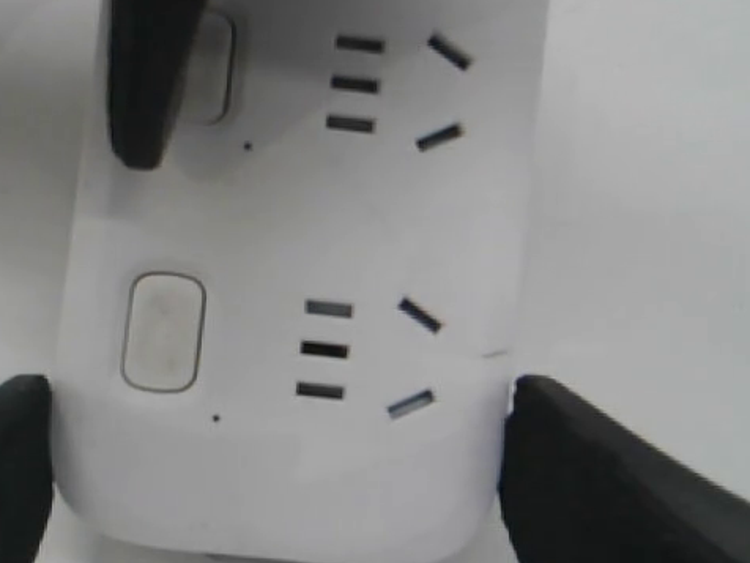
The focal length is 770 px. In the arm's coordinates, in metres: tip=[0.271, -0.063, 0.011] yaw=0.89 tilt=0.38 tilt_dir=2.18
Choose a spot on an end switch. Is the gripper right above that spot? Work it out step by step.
End switch: pixel (164, 331)
Where the gripper would land: (286, 463)
Offset right in the image ≈ -0.019 m
Offset up in the image ≈ 0.020 m
Image right, in the arm's axes = (cos(yaw), sin(yaw)) = (cos(0.89), sin(0.89)) = (0.629, 0.777)
Image up, in the arm's axes = (-sin(yaw), cos(yaw)) = (-0.777, 0.629)
Move = offset right · image right + offset up · image up = -0.019 · (0.629, 0.777) + 0.020 · (-0.777, 0.629) = (-0.027, -0.002) m
Goal = tip + move = (0.271, -0.063) + (-0.027, -0.002) = (0.244, -0.065) m
Distance to move = √((-0.027)² + (-0.002)²) = 0.027 m
Lined up (within 0.02 m)? 0.027 ≥ 0.02, so no
